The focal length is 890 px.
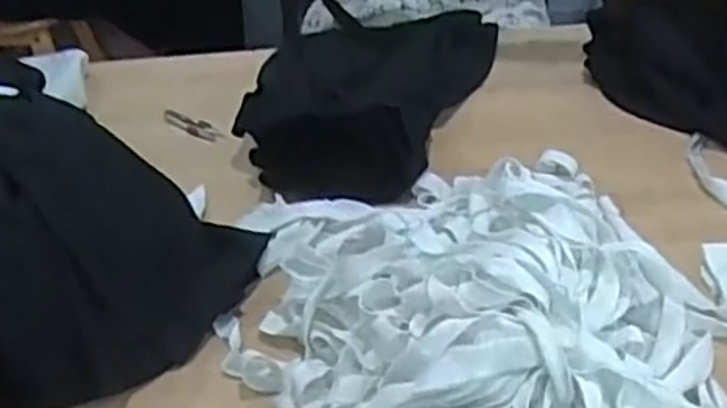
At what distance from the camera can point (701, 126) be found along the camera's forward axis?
0.946 metres

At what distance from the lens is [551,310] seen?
23.59 inches

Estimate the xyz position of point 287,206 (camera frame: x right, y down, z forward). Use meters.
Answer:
(-0.076, 0.002, 0.888)

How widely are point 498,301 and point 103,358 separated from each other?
32.7 centimetres

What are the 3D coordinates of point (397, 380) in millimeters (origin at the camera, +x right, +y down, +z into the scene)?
(24, 124, 625)

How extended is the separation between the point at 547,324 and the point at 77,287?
37.7 cm

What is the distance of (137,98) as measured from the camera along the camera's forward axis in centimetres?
114.3

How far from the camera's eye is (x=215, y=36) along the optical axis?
204.6 centimetres

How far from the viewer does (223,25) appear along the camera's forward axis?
2049 mm

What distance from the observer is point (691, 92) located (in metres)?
0.962

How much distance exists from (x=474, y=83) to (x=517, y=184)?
401 millimetres

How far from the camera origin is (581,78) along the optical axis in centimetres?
108.3

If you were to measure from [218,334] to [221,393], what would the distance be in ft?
0.205

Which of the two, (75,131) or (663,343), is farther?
(75,131)

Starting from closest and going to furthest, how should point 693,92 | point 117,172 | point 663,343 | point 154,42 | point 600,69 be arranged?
point 663,343, point 117,172, point 693,92, point 600,69, point 154,42

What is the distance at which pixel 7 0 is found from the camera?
1.719 m

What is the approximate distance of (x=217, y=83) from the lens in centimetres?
114.5

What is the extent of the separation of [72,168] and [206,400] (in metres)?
0.231

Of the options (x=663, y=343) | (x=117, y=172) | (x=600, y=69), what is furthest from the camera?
(x=600, y=69)

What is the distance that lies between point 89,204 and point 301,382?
25.3 cm

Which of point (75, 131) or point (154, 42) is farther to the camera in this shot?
point (154, 42)

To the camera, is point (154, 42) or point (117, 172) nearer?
point (117, 172)

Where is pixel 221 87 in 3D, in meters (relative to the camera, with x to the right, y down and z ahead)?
(-0.180, -0.148, 1.133)
